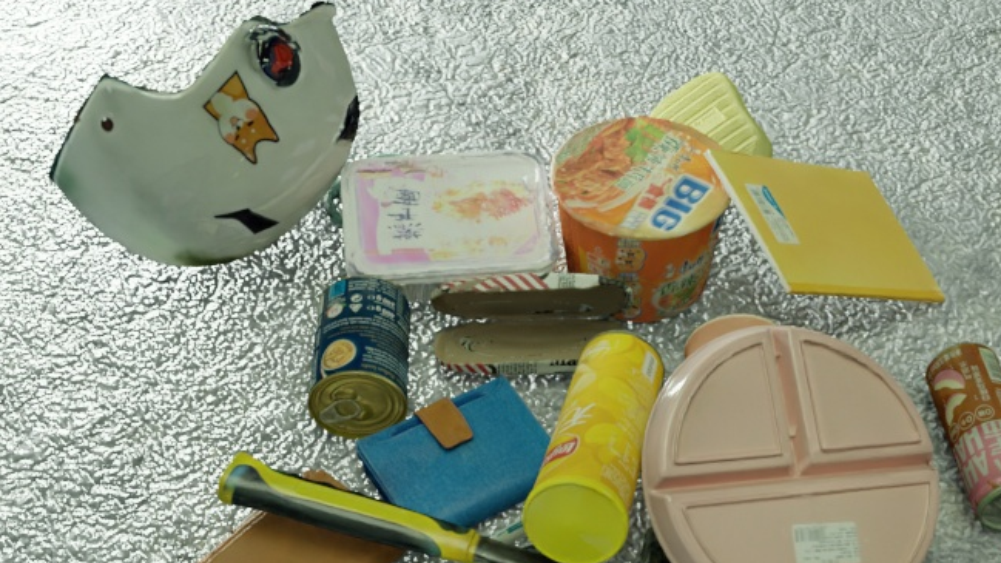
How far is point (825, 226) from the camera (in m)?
1.153
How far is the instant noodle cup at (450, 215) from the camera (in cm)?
118.4
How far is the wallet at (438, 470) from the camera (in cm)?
106.4
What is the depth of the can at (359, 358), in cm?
110.3
